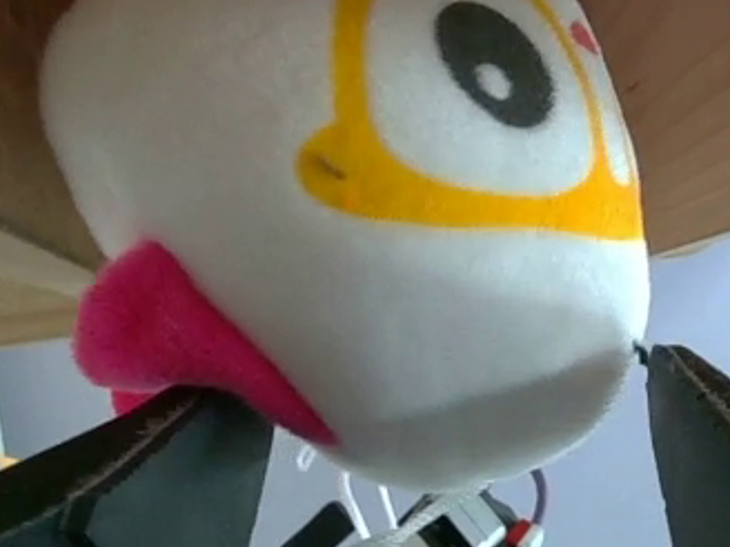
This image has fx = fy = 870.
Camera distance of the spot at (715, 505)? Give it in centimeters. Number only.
9.9
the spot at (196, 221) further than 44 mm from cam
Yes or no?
Yes
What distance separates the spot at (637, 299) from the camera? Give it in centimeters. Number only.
13.4
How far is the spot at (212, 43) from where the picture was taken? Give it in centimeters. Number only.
10.6
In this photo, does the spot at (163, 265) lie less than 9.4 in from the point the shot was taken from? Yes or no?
Yes
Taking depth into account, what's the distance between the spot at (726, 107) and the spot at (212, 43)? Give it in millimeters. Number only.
246
